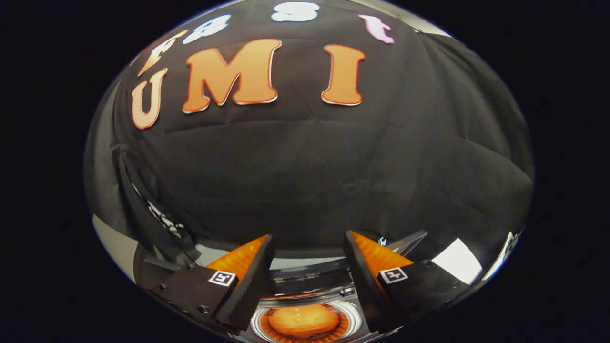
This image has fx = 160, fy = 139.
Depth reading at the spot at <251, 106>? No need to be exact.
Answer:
49 cm
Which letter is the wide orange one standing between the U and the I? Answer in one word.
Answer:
M
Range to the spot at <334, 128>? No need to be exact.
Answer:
59 cm
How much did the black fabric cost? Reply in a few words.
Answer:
The photo can't show that.
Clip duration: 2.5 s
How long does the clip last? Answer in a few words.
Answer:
2.5 seconds
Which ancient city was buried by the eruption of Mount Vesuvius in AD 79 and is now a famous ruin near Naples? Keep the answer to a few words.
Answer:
Pompeii
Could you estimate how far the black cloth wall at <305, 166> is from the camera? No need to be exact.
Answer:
66 cm
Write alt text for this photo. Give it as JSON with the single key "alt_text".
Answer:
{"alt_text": "Fisheye view past two gripper fingers toward black fabric with colorful letters on it"}
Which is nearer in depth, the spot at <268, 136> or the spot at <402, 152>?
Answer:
The spot at <268, 136>
